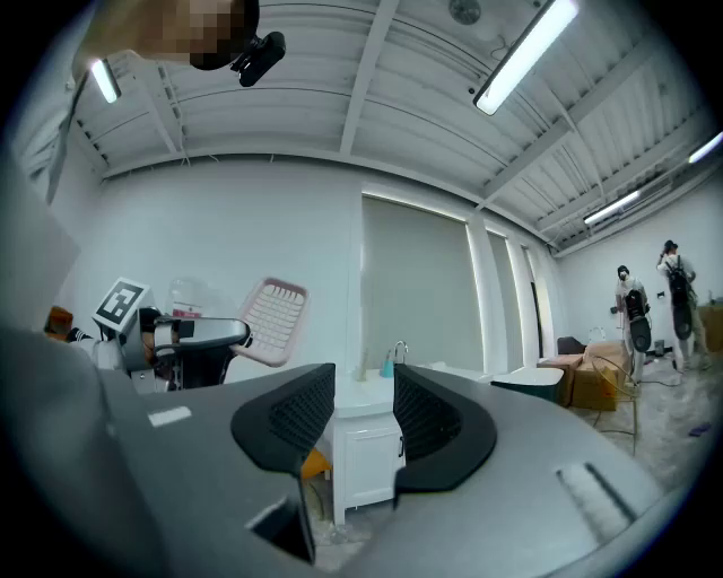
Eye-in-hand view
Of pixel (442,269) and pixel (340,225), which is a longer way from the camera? pixel (442,269)
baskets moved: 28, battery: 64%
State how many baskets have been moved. 28 baskets
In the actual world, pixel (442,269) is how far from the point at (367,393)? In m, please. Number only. 1.49
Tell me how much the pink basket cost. I can't tell what the basket cost from the photo.
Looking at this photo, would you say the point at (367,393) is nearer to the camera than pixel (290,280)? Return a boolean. True
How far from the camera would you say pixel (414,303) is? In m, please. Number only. 1.56
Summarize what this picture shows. A fisheye view past a gripper's black fingertips shows a bright white room with a small white cabinet, a pink basket held up at the left, tall covered windows, and two people standing near cardboard boxes at the right.
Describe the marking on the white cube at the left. It has a black-and-white square pattern like a fiducial marker.
